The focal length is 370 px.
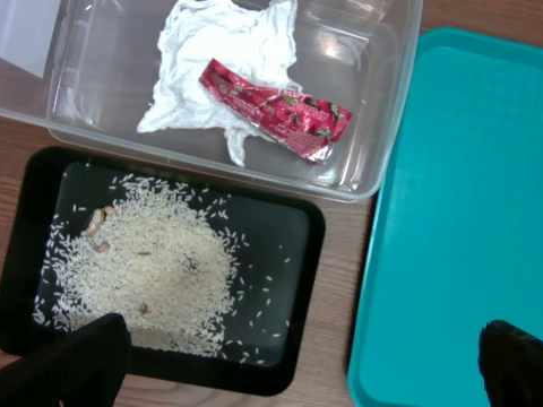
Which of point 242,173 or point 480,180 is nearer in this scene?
point 242,173

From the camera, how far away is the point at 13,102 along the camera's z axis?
12.74 inches

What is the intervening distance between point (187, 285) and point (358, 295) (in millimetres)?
175

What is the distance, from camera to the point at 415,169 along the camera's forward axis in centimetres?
37.5

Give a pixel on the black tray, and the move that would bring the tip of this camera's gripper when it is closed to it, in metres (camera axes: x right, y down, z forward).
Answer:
(295, 340), offset (0.017, 0.104, 0.272)

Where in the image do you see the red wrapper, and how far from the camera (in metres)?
[277,112], 0.337 metres

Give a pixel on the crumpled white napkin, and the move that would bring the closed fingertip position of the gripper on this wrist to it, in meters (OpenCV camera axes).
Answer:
[216,51], offset (-0.057, -0.172, 0.245)

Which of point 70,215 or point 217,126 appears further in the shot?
point 70,215

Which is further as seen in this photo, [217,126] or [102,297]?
[102,297]

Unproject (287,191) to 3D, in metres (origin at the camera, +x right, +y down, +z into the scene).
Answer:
(0.018, -0.012, 0.375)

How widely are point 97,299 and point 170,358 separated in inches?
3.63

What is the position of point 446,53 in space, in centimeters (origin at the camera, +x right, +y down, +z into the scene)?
(18.6, -16.0, 37.5)

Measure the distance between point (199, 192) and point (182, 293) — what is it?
0.102 m

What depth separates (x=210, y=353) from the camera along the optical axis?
376 mm

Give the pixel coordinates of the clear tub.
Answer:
(385, 68)

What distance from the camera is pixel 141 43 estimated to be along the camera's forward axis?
37.6 cm

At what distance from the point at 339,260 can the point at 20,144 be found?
33.5 cm

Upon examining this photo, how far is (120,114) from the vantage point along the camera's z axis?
37.6cm

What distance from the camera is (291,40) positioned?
1.105ft

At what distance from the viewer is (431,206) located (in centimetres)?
37.5

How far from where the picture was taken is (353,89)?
37.5 centimetres
